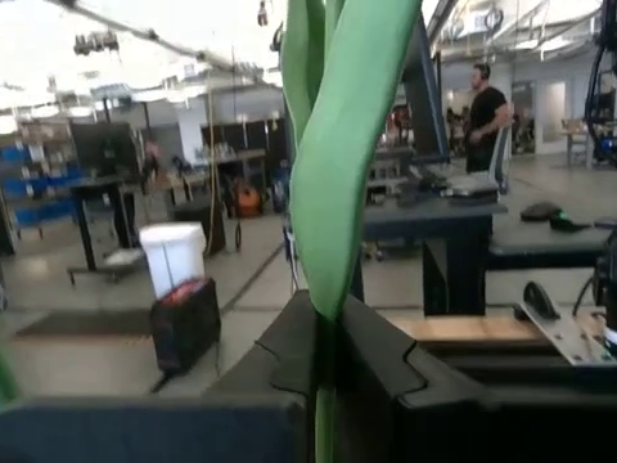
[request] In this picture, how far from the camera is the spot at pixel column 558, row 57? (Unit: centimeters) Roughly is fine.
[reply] 487cm
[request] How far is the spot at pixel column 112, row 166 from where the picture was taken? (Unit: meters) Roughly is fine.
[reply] 3.75m
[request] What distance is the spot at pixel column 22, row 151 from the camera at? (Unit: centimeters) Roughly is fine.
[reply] 454cm
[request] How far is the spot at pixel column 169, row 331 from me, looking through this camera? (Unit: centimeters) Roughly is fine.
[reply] 205cm
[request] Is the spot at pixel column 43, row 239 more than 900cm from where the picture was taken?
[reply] no
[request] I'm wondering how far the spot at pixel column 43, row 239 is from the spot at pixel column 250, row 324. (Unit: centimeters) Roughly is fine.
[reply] 405cm
